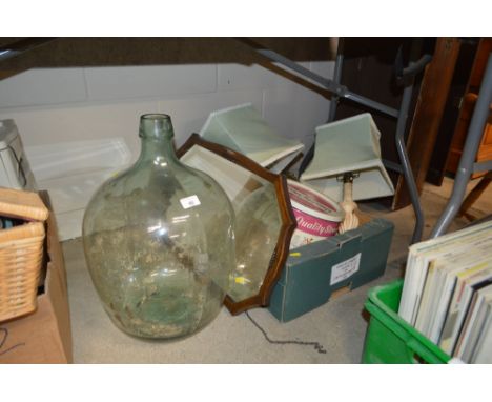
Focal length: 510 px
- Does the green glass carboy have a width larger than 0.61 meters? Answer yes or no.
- no
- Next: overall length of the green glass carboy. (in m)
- 0.59 meters
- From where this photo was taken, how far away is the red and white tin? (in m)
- 1.34 meters
